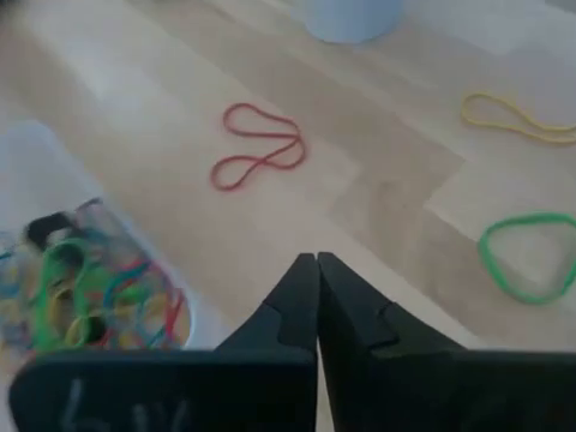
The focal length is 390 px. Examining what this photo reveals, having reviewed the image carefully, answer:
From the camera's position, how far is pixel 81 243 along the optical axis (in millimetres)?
269

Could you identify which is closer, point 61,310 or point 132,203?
point 61,310

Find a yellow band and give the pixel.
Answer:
(559,127)

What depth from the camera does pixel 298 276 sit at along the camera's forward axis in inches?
3.54

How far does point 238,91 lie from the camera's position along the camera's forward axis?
1.110 feet

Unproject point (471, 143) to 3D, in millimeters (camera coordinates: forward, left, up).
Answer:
(280, -129, 51)

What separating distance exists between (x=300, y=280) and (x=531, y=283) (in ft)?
0.667

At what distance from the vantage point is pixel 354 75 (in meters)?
0.325

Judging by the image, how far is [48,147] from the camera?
34.7 centimetres

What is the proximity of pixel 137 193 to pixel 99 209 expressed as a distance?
33mm

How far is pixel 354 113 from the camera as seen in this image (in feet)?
1.012

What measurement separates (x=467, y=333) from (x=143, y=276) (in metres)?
0.209

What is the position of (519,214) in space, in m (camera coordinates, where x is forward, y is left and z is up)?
(0.253, -0.147, 0.001)

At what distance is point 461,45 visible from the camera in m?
0.322

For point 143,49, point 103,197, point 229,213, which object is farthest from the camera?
point 143,49

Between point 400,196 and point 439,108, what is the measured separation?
3.20 inches

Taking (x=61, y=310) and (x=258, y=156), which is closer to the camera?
(x=61, y=310)

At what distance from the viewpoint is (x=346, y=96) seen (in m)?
0.317
